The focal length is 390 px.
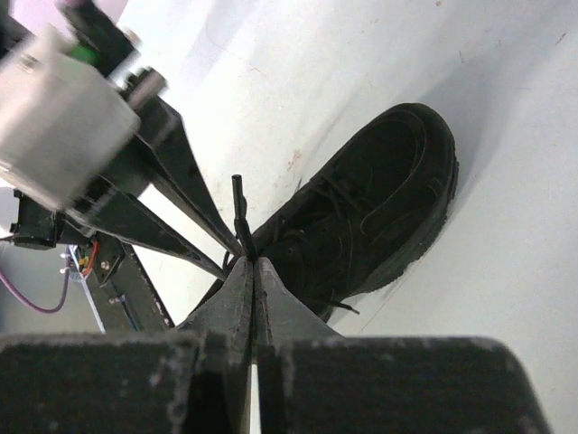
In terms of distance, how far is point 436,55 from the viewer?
35.4 centimetres

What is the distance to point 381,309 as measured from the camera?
351 mm

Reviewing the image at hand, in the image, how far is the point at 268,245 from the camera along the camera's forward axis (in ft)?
0.971

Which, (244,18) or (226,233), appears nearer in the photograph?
(226,233)

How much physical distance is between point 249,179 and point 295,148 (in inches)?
2.69

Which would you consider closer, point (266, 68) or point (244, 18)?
point (266, 68)

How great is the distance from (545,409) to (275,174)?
12.03 inches

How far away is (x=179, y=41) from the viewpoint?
0.565 m

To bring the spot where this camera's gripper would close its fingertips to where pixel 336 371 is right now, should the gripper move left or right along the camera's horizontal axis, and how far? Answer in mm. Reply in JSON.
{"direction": "right", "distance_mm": 18}

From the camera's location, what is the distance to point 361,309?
1.182 feet

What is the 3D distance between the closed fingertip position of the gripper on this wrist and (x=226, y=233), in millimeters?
92

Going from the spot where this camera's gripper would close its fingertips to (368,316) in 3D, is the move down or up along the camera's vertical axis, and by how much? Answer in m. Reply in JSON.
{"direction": "down", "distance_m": 0.071}

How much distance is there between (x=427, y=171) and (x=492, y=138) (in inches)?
2.81

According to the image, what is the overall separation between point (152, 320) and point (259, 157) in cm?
26.6

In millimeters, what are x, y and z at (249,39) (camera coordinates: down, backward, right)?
(-224, -486, -50)

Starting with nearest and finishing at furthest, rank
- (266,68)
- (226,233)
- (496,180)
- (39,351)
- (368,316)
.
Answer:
(39,351)
(226,233)
(496,180)
(368,316)
(266,68)

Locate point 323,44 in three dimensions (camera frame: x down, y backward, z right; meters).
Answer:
(-0.185, -0.422, 0.037)

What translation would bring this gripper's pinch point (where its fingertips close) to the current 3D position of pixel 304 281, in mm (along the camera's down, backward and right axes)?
(31, -151, 25)

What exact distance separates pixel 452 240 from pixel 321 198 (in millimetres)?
114

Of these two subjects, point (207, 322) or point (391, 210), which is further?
point (391, 210)

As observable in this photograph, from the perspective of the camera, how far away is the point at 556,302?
28.5 cm

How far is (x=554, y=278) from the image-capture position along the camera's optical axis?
0.288 metres

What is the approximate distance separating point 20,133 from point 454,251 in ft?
1.007

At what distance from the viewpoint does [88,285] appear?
2.001ft

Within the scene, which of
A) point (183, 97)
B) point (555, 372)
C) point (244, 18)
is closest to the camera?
point (555, 372)

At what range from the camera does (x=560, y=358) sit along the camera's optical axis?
0.918 ft

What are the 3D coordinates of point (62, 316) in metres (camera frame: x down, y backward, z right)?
(0.174, -0.646, -0.396)
